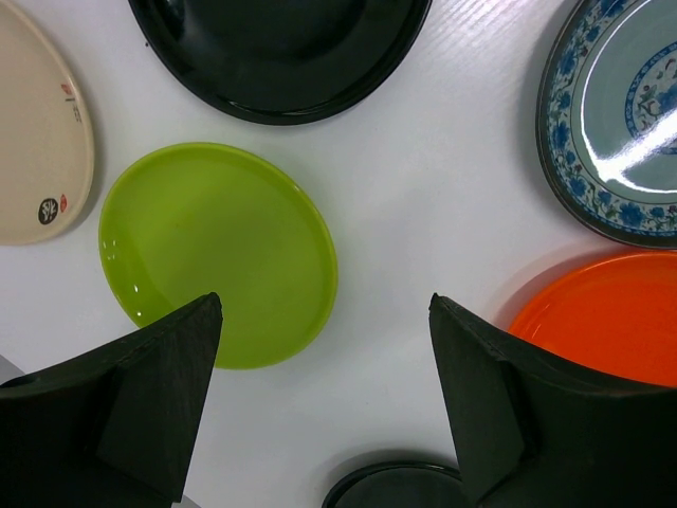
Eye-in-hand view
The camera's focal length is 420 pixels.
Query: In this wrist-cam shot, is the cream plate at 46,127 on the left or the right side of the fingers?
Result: left
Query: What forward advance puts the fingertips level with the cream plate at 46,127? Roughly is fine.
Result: 13 centimetres
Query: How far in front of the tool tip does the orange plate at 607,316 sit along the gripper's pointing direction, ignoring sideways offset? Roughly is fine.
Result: 5 centimetres
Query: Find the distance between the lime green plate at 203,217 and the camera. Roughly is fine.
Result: 25 centimetres
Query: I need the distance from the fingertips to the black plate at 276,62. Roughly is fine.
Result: 13 centimetres
